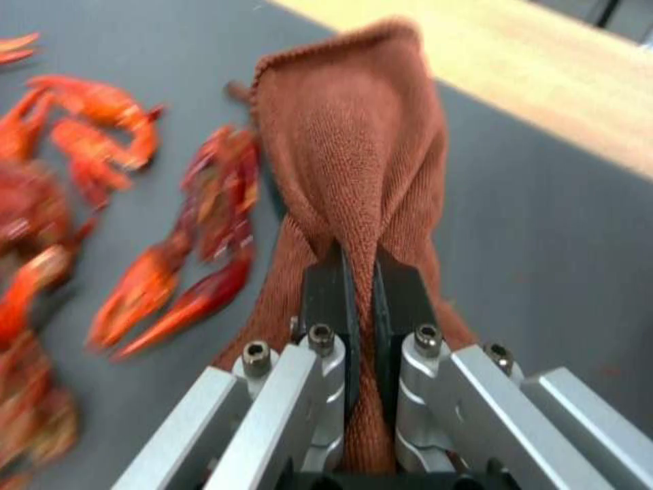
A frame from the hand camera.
farther object (pixel (54,197) | the red-brown towel near (353,143)) - Pixel (54,197)
pixel (607,453) z-depth - 0.061 metres
range pixel (607,453) to the red-brown towel near (353,143) - 0.107 metres
pixel (232,393) depth (from camera) - 0.075 metres
pixel (203,441) camera distance - 0.066 metres
est. distance pixel (26,190) to pixel (107,267) - 0.051 metres
